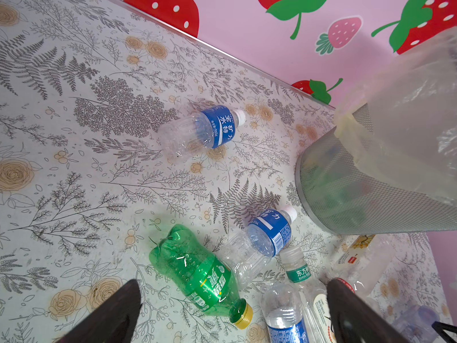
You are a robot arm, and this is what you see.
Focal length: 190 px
**Straight-line from the fingertips, is the green bottle near (204, 277) at most 10 centimetres away?
(A) Yes
(B) No**
(B)

**If the green-printed label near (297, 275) were picked up and set down at the blue-labelled bottle near (194, 133), which way would it have moved across the image: left or right?
(A) left
(B) right**
(A)

**Compared to the green bottle near (204, 277), is the blue-labelled bottle near (194, 133) down or up on screen?
(A) up
(B) down**
(A)

**Relative to the blue-labelled bottle near (194, 133), is the green-printed label up or down in the image?
(A) down
(B) up**
(A)

**Would a 30 centimetres advance of the gripper leave its fingertips short of the spot where they're even with the green-printed label?
(A) Yes
(B) No**
(B)

